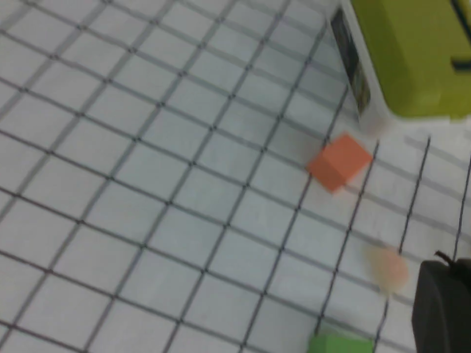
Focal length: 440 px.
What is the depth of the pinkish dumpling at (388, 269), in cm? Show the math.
True size ≈ 4.1 cm
Edge pixels: (373, 245), (401, 288)
Size in the image = √((401 - 373)² + (288 - 245)²) = 51 px
Depth = focal length · true size / size in the image = 440 · 4.1 / 51 = 35.4 cm
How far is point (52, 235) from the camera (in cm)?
30.8
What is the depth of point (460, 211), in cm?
41.4
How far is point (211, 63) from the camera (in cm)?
40.6
